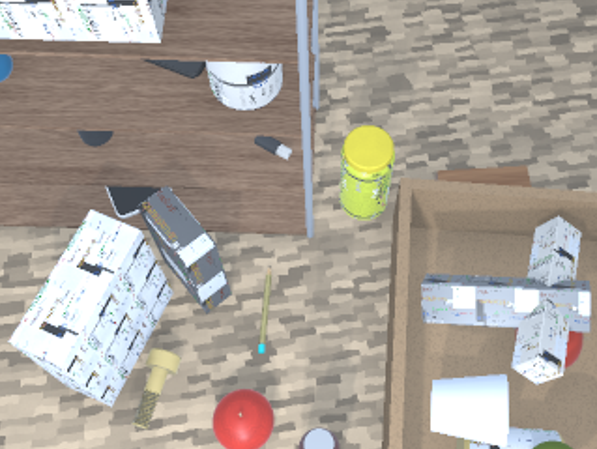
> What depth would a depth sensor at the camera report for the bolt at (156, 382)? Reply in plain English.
The z-distance from the camera to the bolt at (156, 382) is 37.9 in.
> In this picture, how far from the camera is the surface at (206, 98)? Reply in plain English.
The z-distance from the camera to the surface at (206, 98) is 32.6 in.
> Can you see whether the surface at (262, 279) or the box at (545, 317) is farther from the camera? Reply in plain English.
Of the pair the surface at (262, 279) and the box at (545, 317), the one farther out is the surface at (262, 279).
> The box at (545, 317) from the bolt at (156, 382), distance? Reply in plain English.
A straight line from the box at (545, 317) to the bolt at (156, 382) would be 17.5 in long.
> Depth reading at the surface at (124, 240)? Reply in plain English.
The estimated depth of the surface at (124, 240) from the camera is 33.0 in.
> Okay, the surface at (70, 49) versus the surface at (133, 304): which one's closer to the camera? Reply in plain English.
Comparing the surface at (70, 49) with the surface at (133, 304), the nearer to the camera is the surface at (70, 49).
